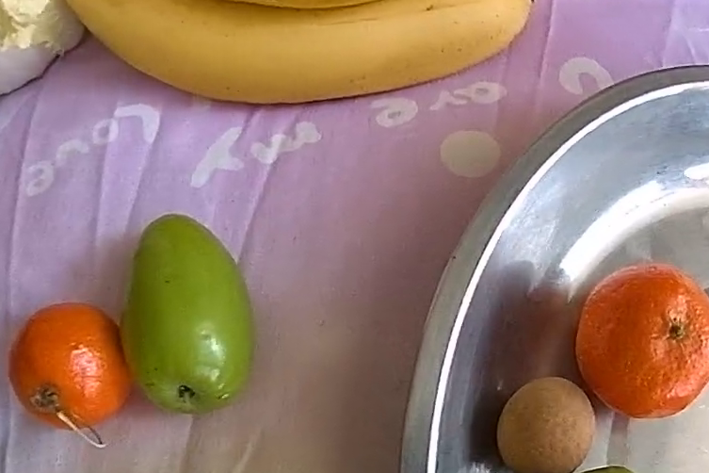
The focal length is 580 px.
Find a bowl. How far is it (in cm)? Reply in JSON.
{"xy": [466, 307], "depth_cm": 13.0}
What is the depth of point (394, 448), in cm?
15.3
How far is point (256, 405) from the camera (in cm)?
16.4
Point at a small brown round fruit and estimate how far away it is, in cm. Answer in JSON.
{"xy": [545, 427], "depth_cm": 13.0}
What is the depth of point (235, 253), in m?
0.181
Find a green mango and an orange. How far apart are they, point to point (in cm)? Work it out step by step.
Green mango: pixel (185, 327), depth ≈ 14.6 cm
Orange: pixel (71, 368), depth ≈ 15.0 cm
Offset across the image ≈ 3.5 cm
Depth offset = 15.0 − 14.6 = 0.4 cm
Total distance = √(offset across the image² + depth offset²) = √(3.5² + 0.4²) = 3.5 cm
